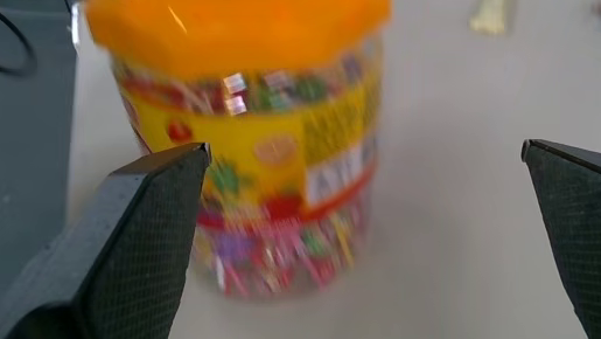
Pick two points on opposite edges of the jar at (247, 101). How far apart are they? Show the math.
True span ≈ 12.2 cm
Endpoints: (148, 147), (381, 40)
Apparent span = √((381 − 148)² + (147 − 40)²) = 256 px
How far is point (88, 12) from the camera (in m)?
0.194
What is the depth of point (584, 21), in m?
0.601
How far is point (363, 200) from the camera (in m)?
0.278
